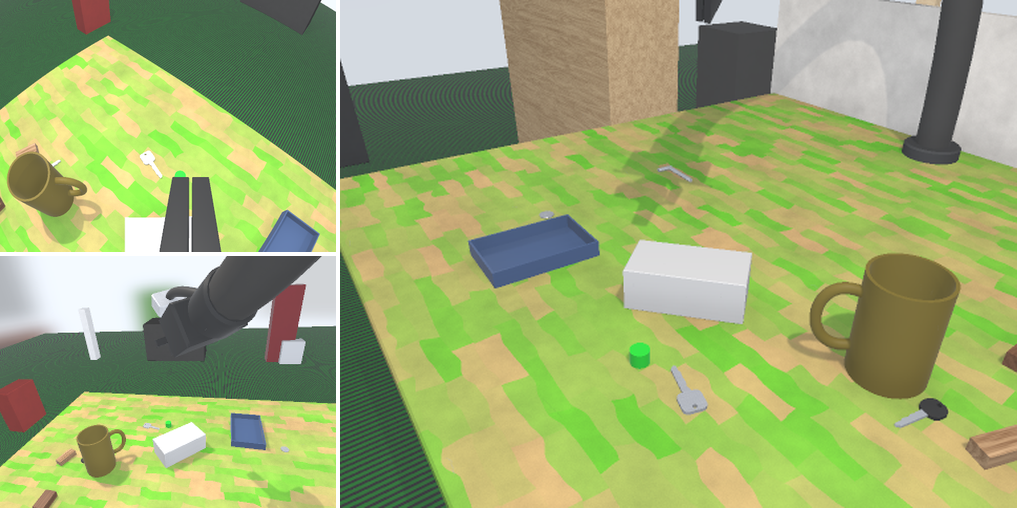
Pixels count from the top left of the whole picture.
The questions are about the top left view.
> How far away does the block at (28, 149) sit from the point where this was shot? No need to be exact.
About 356 millimeters
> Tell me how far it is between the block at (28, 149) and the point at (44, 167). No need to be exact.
About 88 millimeters
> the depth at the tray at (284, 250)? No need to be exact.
About 290 millimeters
